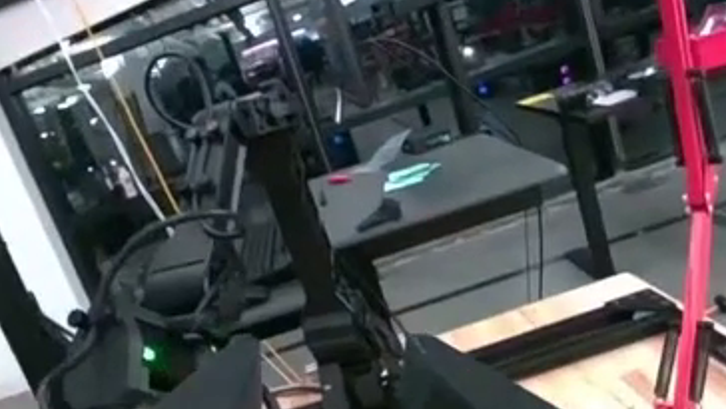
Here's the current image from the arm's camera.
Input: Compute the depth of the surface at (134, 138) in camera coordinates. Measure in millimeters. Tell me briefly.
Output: In this image, the depth of the surface at (134, 138) is roughly 3653 millimeters.
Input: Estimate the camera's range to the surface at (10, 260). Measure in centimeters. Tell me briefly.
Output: The distance between the lens and the surface at (10, 260) is 69 centimeters.
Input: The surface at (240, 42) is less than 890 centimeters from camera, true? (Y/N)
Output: Y.
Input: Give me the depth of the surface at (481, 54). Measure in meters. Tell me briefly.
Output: The surface at (481, 54) sits 3.82 meters from the camera.
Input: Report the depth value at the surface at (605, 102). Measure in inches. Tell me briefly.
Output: The surface at (605, 102) sits 96 inches from the camera.
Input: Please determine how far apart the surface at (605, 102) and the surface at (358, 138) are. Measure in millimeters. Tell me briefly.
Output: The surface at (605, 102) and the surface at (358, 138) are 1491 millimeters apart.
